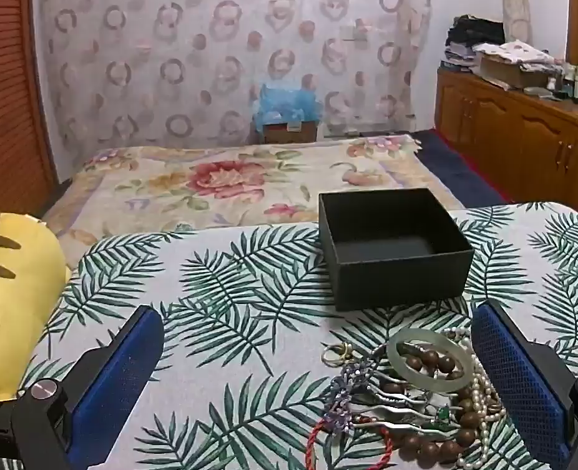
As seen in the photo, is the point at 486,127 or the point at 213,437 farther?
the point at 486,127

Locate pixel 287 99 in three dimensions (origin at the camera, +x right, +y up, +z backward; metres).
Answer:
(-0.015, 0.766, -2.089)

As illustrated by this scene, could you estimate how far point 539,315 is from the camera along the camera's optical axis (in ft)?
1.016

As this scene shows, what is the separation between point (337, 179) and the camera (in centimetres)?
126.4

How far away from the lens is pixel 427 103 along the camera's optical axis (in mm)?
2249

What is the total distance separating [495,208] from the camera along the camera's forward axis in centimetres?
47.5

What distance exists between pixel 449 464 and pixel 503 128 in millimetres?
1854

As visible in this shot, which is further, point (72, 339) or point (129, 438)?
point (72, 339)

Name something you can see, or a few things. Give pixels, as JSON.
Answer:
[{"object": "red cord bracelet", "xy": [351, 458]}]

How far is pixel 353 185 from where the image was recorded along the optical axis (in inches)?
48.65

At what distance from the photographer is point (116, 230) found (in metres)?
0.970

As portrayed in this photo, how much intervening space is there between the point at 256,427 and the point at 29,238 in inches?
23.12

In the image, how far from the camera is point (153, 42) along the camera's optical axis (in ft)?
6.032

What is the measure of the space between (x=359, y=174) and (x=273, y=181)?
296 mm

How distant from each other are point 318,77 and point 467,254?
6.586 ft

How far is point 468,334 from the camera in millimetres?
300

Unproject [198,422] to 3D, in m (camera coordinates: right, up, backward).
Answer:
(-0.067, -0.137, -0.251)
